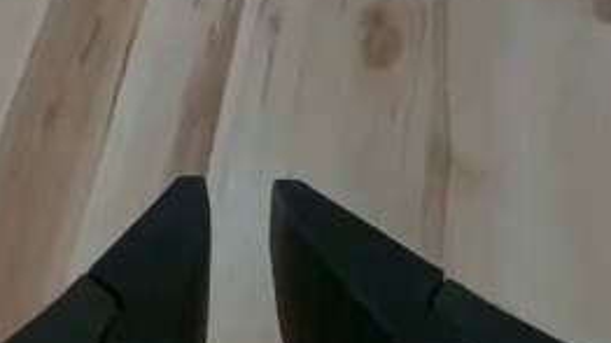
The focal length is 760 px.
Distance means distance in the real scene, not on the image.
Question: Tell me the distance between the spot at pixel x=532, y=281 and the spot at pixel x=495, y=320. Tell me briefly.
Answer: About 0.264 m apart.

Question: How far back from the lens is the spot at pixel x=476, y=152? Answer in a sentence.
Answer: That's 0.343 m.

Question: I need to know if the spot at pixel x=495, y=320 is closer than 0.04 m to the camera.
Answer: no

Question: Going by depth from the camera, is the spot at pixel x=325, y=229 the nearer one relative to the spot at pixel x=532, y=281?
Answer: yes

